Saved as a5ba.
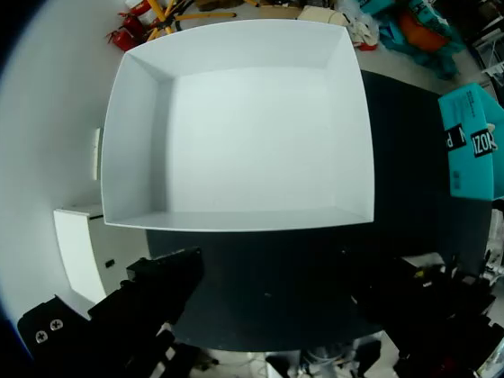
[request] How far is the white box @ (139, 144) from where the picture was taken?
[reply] Somewhere near 32.1cm.
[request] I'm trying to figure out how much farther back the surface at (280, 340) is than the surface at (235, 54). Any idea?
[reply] 6.5cm behind.
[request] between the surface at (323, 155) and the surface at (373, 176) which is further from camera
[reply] It would be the surface at (323, 155).
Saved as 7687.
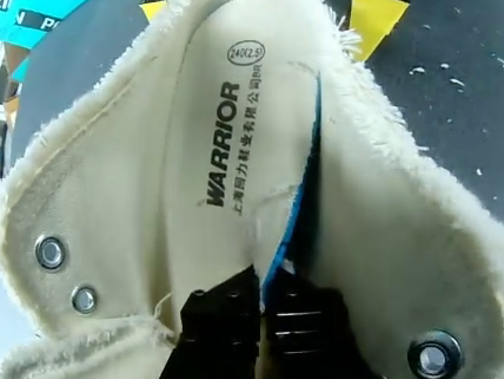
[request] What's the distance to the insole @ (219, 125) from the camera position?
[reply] Its depth is about 9.7cm.
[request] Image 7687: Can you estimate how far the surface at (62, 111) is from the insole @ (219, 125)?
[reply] ~18.9cm
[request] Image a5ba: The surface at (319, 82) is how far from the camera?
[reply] The camera is 32.5cm from the surface at (319, 82).
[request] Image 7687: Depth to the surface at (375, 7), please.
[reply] It's about 6.0cm away.
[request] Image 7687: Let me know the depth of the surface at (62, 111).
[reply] Roughly 17.4cm.
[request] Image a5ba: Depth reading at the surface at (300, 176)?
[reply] 33.8cm, roughly.
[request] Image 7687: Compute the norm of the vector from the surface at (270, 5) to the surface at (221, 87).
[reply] Close to 4.2cm.
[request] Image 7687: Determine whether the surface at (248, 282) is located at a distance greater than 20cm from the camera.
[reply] Nope
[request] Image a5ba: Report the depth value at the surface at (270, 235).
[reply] Maybe 34.5cm.
